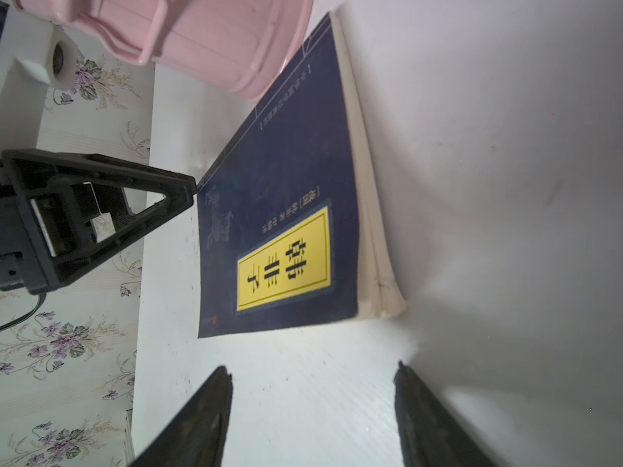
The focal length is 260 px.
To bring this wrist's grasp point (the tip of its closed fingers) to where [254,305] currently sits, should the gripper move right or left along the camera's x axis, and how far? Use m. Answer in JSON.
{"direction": "left", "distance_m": 0.031}

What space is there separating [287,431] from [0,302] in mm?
592

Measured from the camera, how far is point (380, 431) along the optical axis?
3.84 inches

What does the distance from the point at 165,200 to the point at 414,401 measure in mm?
184

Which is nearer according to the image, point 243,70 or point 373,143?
point 373,143

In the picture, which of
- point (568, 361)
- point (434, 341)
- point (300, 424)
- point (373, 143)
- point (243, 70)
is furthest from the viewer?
point (243, 70)

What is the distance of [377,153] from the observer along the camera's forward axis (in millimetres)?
102

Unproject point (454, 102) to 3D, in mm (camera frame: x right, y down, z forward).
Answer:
(44, -38, 83)

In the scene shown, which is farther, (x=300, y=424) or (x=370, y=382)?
(x=300, y=424)

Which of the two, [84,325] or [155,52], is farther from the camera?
[84,325]

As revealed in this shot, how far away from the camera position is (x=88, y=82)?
0.461m

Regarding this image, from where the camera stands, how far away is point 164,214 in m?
0.188

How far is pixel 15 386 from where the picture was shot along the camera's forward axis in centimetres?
45.6

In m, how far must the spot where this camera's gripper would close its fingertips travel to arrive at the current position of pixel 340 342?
0.023

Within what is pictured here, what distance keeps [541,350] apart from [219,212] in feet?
0.624

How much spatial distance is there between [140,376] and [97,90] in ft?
1.604

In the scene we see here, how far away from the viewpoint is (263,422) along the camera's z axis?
0.511ft

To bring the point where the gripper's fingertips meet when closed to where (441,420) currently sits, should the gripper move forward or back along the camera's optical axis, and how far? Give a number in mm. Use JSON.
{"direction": "back", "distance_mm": 26}

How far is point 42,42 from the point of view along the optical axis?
15.1 cm

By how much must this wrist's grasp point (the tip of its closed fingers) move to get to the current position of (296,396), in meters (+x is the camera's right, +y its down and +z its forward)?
(-0.006, 0.028, 0.039)

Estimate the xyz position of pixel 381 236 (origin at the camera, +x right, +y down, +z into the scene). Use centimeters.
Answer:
(2.5, 0.1, 9.7)

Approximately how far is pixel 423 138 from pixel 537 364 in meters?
0.067

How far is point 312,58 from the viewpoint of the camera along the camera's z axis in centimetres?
12.9

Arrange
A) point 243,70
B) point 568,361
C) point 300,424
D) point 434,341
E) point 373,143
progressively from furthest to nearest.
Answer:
point 243,70 > point 300,424 > point 373,143 > point 434,341 > point 568,361

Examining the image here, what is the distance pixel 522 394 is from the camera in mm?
69

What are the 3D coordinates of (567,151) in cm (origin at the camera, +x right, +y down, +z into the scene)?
(6.2, -1.8, 6.5)

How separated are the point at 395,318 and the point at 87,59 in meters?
0.644
